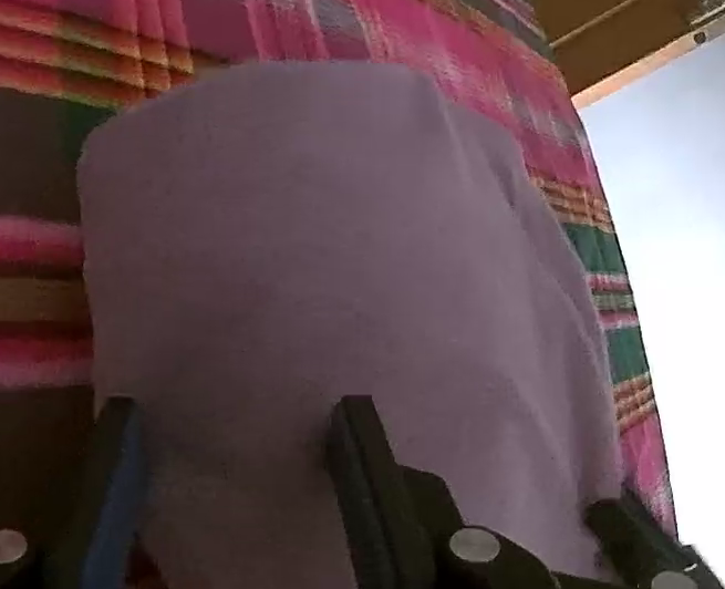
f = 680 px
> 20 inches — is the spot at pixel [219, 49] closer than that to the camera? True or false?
true
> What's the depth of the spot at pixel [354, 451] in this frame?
11 centimeters
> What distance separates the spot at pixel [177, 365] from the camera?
14 centimeters
